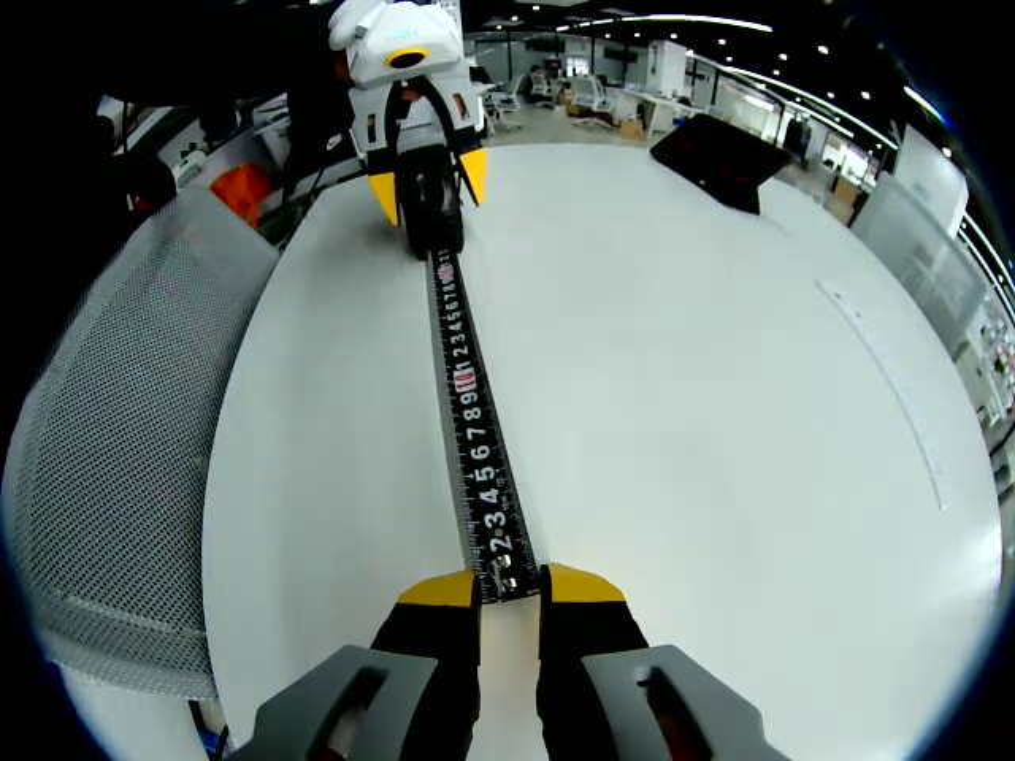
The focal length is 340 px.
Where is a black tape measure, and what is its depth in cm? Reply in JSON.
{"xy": [492, 522], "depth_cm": 12.9}
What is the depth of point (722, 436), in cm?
15.3
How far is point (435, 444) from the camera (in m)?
0.16
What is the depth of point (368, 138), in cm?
19.0
